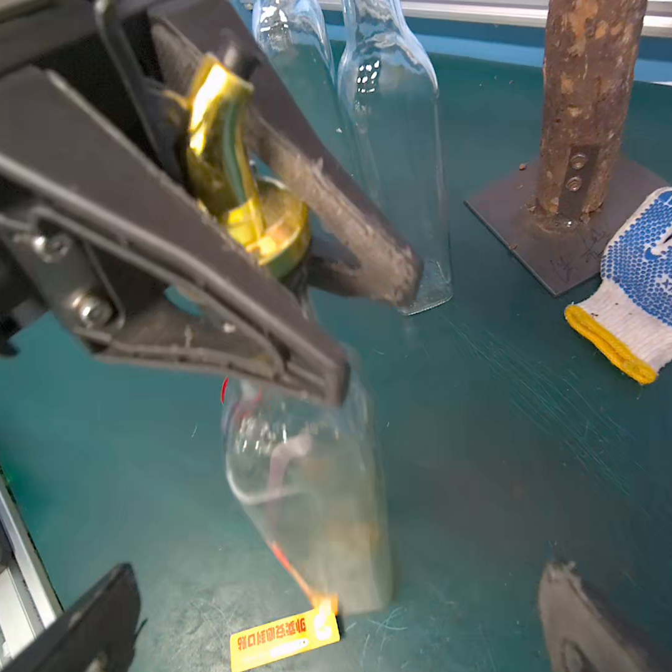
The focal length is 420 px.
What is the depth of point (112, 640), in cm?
8.7
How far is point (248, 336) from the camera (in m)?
0.10
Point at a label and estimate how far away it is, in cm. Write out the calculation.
Position in the image: (260, 645)
Edge pixels: (230, 654), (336, 620)
Span in pixels = √((336 − 230)² + (654 − 620)²) = 111 px
Actual span ≈ 7.9 cm
Depth = focal length × actual span / span in pixels = 420 × 7.9 / 111 = 29.9 cm
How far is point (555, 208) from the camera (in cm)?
37.6
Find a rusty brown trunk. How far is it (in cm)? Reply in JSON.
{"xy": [594, 29], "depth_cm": 25.7}
